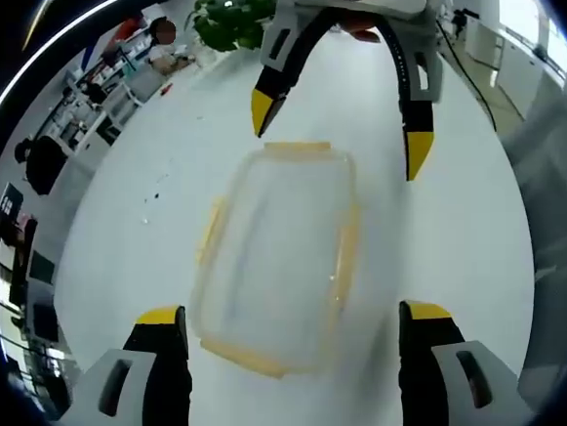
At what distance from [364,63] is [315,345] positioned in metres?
0.529

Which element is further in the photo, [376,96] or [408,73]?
[376,96]

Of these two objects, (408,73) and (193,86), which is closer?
(408,73)

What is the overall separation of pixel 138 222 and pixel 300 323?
322 mm

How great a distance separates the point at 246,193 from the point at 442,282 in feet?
0.814

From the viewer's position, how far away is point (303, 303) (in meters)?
0.182

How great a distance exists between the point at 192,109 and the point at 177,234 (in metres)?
0.357

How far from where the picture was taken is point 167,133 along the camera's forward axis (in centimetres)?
43.5

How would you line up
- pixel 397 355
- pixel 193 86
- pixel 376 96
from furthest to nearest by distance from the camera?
1. pixel 193 86
2. pixel 376 96
3. pixel 397 355

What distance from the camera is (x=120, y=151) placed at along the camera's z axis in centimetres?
53.0

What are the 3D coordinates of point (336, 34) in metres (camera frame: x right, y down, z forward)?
(0.176, -0.622, 0.506)

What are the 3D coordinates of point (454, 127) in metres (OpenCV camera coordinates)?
(0.263, -0.133, 0.219)

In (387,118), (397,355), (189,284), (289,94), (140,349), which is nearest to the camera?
(140,349)

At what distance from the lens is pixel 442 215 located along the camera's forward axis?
0.177 meters

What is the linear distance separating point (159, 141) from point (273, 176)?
0.367 m

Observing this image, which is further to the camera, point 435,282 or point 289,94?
point 289,94

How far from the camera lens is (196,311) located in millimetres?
206

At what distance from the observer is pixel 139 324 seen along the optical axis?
0.071m

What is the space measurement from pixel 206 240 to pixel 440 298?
10.64 inches

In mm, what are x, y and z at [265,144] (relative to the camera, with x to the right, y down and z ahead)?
(-27, -102, 295)

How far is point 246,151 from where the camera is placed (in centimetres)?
30.0

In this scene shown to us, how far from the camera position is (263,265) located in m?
0.211

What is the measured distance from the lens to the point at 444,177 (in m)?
0.194
